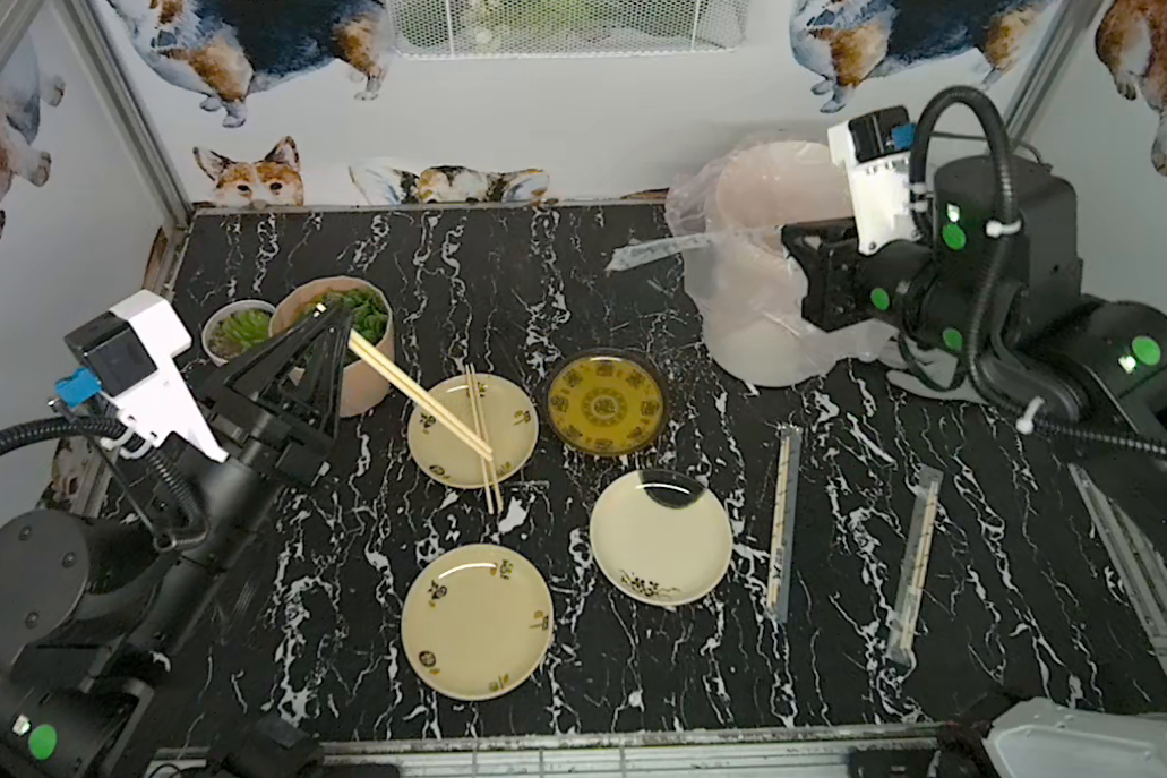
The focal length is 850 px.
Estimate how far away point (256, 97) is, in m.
1.144
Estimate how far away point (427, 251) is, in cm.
119.2
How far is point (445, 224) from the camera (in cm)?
123.3
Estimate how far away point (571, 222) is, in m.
1.227
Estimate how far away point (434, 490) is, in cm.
96.0
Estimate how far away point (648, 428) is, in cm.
99.8
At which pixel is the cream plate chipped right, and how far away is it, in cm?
(686, 548), 89.7 cm
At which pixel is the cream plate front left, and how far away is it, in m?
(474, 614), 0.857 m
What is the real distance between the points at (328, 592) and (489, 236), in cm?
53.0
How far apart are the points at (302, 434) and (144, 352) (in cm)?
10.1
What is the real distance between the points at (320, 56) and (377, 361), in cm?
68.7
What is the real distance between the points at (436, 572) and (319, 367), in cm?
45.2
